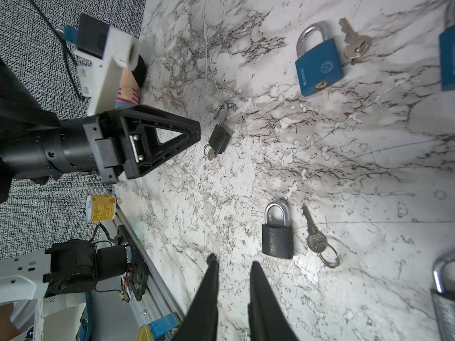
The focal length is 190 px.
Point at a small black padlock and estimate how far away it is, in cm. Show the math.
Position in the image: (219, 137)
Edges: (215, 153), (227, 105)
Apparent span = sqrt((227 - 215)**2 + (153 - 105)**2) = 49 px
Physical span ~ 6.8 cm
Depth = focal length * physical span / apparent span = 190 * 6.8 / 49 = 26.4 cm
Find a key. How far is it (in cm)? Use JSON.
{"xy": [358, 43], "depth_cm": 16.4}
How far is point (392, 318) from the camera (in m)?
0.13
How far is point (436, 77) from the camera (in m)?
0.13
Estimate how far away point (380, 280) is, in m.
0.14
